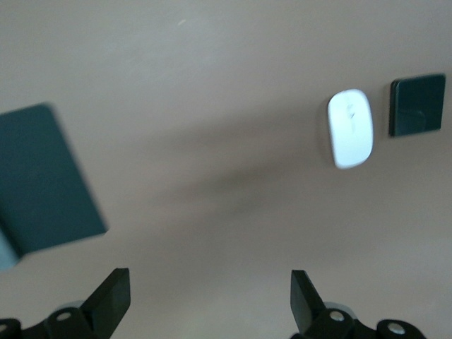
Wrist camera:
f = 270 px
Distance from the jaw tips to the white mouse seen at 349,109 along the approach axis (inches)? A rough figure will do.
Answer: 9 in
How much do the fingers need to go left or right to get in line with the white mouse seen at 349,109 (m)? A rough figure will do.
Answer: right: 0.18 m
